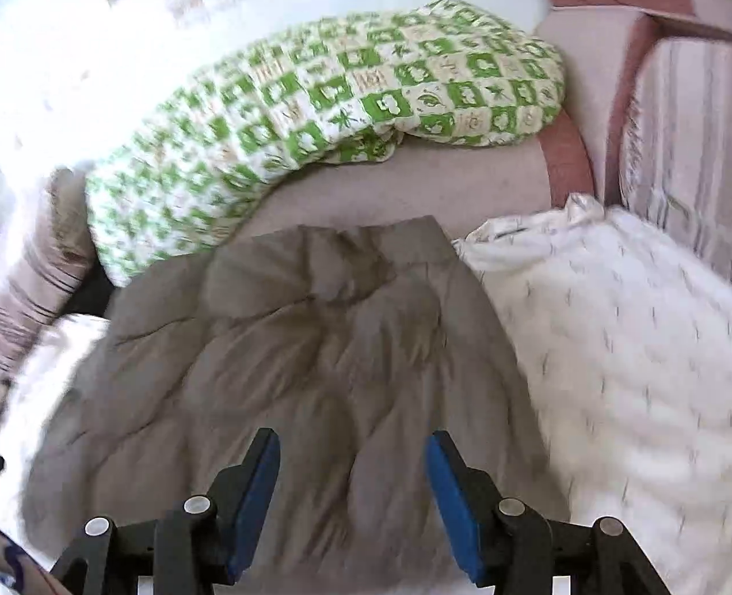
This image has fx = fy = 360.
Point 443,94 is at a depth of 34.3 cm.
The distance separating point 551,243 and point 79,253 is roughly 78.3 cm.
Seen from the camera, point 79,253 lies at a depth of 50.8 cm.
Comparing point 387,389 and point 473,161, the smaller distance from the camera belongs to point 387,389.
